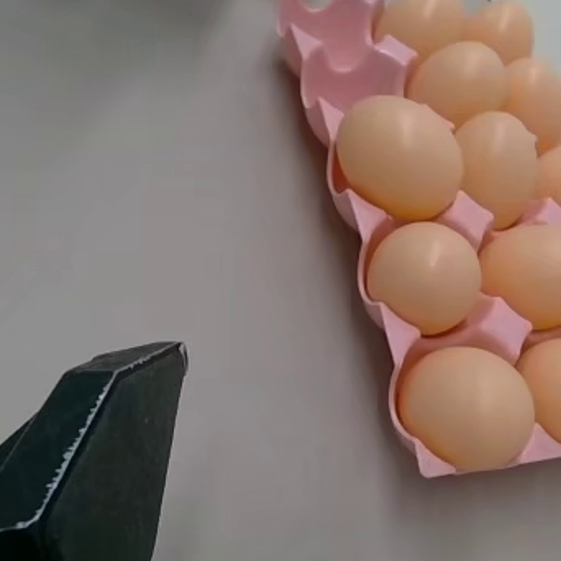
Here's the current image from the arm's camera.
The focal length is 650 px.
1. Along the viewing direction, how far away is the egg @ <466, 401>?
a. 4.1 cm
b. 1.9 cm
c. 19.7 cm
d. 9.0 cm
c. 19.7 cm
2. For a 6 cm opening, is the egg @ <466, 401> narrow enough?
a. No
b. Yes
b. Yes
